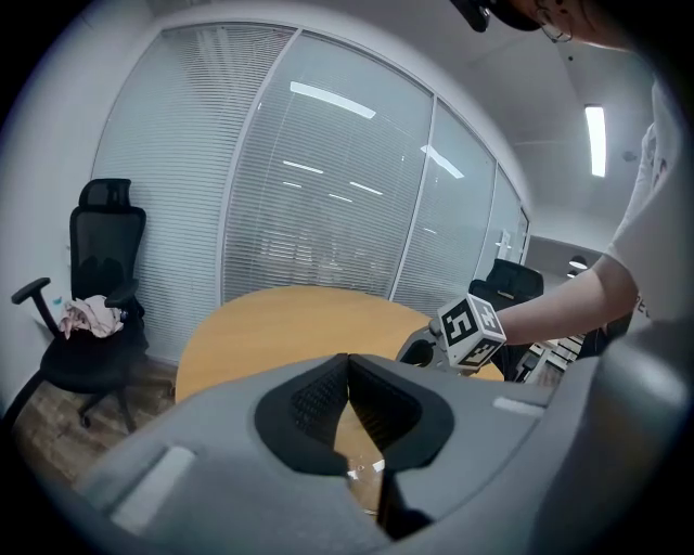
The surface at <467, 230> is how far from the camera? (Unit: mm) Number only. 1303
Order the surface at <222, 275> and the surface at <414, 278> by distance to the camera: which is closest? surface at <222, 275>
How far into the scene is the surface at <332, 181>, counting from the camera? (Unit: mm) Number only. 825
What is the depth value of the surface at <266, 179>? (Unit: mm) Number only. 715
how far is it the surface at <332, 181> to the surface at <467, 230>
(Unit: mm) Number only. 1310
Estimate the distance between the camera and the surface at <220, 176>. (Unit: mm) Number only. 623
